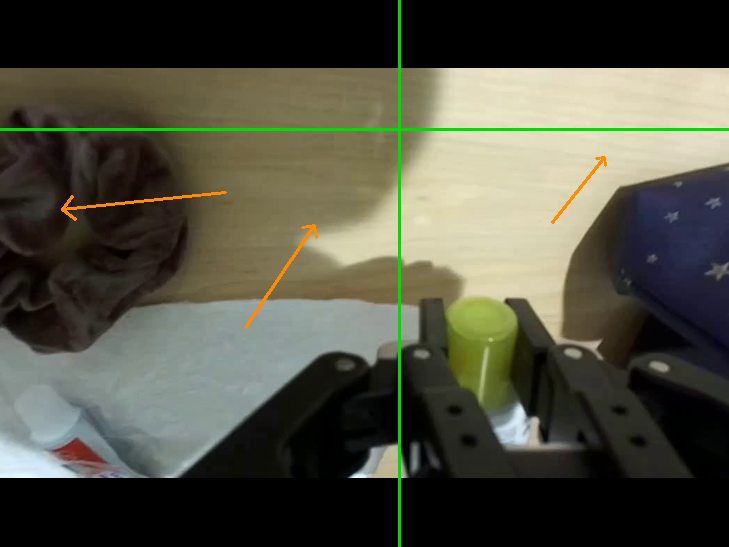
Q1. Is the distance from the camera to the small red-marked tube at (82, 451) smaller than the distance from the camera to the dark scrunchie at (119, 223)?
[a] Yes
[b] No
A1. b

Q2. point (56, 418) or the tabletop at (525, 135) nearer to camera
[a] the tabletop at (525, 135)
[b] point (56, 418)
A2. a

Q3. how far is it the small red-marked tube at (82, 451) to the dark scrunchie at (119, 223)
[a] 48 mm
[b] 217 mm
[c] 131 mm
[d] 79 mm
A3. c

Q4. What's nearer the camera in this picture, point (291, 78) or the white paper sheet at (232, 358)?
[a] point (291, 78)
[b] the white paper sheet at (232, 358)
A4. a

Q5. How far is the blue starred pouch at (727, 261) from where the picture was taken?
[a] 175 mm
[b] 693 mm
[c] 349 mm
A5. a

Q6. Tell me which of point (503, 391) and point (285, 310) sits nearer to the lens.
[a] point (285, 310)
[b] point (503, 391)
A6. b

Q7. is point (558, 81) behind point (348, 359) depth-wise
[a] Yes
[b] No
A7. a

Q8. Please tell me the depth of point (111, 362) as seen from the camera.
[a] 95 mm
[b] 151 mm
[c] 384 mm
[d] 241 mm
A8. d

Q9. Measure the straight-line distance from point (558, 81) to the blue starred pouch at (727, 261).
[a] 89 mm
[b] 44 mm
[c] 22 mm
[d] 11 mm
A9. a

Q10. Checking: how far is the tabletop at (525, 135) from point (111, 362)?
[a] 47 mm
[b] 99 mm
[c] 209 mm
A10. c

